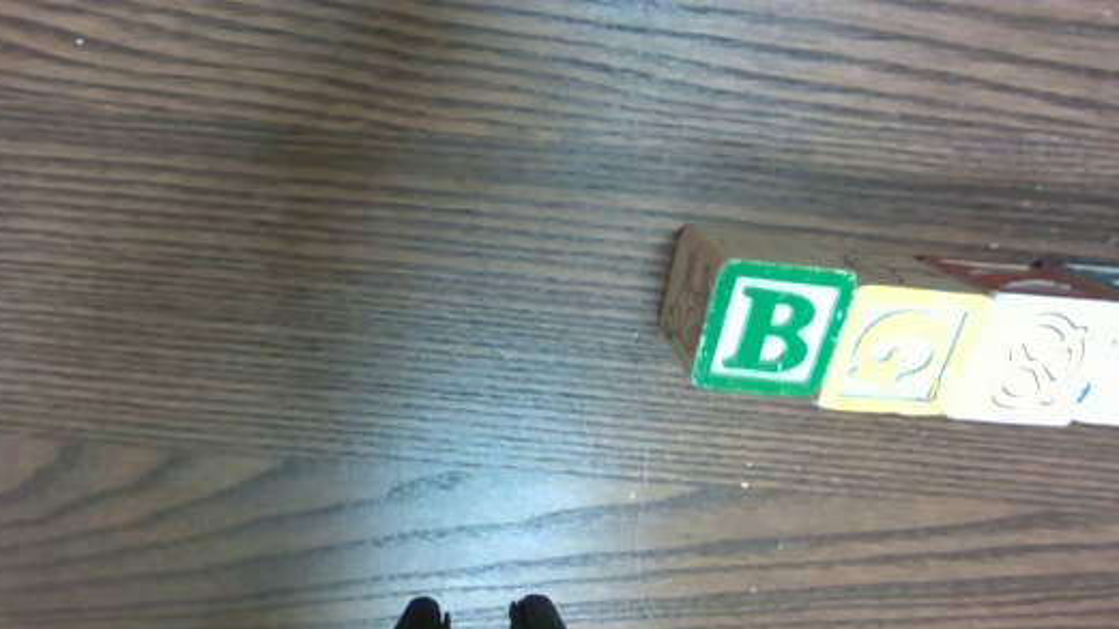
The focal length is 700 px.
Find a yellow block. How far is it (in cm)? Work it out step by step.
Pixel: (911, 329)
Edge pixels: (839, 346), (967, 358)
Size in pixels = √((967 − 839)² + (358 − 346)²) = 129 px
True size ≈ 2.9 cm
Distance from the camera = focal length × true size ÷ size in pixels = 700 × 2.9 ÷ 129 = 15.7 cm
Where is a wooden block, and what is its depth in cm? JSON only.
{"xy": [1047, 346], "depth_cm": 15.0}
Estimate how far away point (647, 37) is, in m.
0.151
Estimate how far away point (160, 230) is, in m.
0.171
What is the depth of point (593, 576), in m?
0.219
